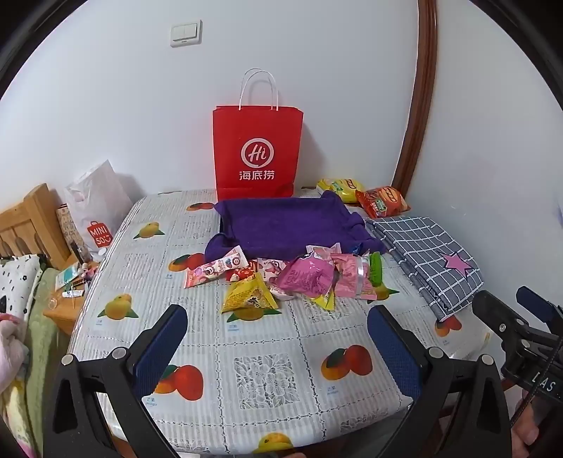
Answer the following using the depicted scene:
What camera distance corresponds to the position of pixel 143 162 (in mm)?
568

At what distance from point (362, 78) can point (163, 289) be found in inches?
31.47

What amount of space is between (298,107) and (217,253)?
1.618 feet

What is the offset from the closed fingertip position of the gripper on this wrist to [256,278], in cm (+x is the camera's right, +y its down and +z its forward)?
(-3.1, 1.5, 18.1)

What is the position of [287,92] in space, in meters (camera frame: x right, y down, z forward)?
(0.028, -0.447, 0.523)

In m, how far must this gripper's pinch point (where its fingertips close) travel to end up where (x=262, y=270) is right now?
0.261

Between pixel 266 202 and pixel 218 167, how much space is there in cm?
16.2

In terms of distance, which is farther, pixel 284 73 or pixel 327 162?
pixel 327 162

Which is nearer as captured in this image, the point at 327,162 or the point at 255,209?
the point at 255,209

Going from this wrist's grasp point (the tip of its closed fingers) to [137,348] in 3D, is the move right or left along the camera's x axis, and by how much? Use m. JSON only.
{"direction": "left", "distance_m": 0.054}

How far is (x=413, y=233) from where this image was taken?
1.703ft

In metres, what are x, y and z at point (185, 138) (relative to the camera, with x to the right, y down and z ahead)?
(-0.278, -0.322, 0.556)

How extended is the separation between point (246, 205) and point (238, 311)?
0.306m

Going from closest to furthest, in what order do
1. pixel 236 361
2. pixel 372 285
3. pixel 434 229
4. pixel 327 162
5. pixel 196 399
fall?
pixel 196 399 < pixel 236 361 < pixel 372 285 < pixel 434 229 < pixel 327 162

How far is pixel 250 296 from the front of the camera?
1.025ft

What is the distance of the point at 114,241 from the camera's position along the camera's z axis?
44.2 cm

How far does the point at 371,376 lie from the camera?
25.0 cm

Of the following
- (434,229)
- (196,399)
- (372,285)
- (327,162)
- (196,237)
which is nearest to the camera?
(196,399)

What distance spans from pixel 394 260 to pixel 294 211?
29.0 cm

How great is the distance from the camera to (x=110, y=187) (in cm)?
48.4

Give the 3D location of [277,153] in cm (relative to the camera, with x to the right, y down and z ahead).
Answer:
(-0.2, -23.8, 53.1)

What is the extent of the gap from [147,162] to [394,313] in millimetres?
778

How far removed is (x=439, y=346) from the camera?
27.9 centimetres

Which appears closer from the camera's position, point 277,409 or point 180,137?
point 277,409

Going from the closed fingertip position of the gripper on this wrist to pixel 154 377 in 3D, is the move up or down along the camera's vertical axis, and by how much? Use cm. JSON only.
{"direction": "down", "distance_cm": 1.8}

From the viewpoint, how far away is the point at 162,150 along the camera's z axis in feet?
1.839

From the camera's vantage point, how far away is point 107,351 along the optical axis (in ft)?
0.754
